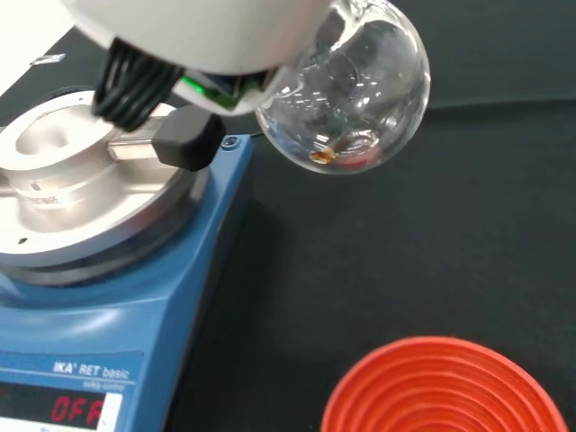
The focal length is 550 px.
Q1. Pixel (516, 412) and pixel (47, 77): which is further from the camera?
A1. pixel (47, 77)

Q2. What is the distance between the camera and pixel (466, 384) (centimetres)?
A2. roughly 24 cm

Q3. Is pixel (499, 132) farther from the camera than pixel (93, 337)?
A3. yes

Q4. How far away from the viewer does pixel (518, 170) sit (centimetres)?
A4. roughly 38 cm

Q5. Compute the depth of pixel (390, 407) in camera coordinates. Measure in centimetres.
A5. roughly 25 cm

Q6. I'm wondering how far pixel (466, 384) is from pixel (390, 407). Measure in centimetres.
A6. roughly 3 cm

